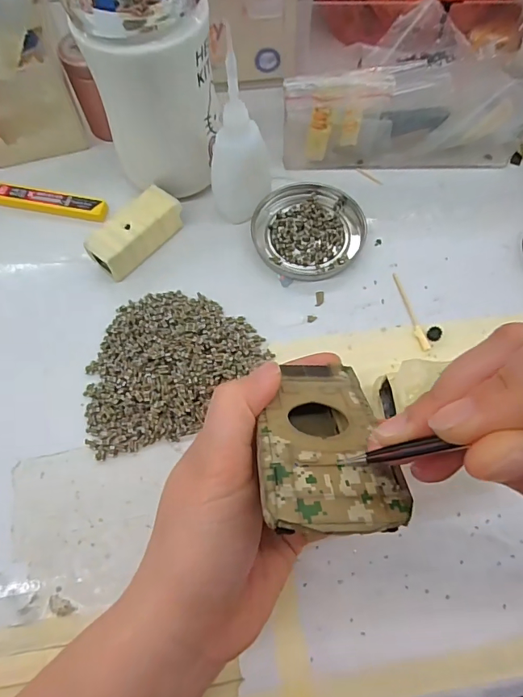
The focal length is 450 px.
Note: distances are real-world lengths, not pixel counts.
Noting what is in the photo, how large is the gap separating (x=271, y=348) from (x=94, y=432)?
0.392ft

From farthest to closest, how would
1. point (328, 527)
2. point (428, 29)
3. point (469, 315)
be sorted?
point (428, 29) > point (469, 315) > point (328, 527)

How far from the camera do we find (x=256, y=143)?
0.291 metres

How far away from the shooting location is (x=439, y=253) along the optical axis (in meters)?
0.322

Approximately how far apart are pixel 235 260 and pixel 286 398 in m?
0.147

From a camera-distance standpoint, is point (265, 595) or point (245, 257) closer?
point (265, 595)

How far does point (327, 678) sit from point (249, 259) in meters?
0.247

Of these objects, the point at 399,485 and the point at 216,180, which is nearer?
the point at 399,485

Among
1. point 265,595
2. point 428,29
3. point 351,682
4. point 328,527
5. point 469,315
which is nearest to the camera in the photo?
point 328,527

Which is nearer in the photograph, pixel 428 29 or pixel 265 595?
pixel 265 595

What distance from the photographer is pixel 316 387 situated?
0.684ft

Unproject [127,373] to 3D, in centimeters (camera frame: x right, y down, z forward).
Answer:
(-8.2, 1.6, 27.7)

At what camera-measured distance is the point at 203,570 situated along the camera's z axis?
0.526 feet

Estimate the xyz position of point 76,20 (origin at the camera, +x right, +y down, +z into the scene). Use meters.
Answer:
(-0.097, -0.172, 0.237)

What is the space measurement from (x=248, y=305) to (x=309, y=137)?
0.134m

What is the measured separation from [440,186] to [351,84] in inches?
4.36

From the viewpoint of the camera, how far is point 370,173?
351 millimetres

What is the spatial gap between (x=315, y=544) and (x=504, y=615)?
0.327 ft

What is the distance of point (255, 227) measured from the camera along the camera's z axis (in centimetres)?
32.5

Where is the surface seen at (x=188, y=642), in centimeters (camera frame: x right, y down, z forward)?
(-2.7, 10.7, 16.4)

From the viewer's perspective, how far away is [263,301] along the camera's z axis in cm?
30.7

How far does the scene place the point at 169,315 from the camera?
0.981 feet

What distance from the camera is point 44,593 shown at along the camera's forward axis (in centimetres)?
23.8
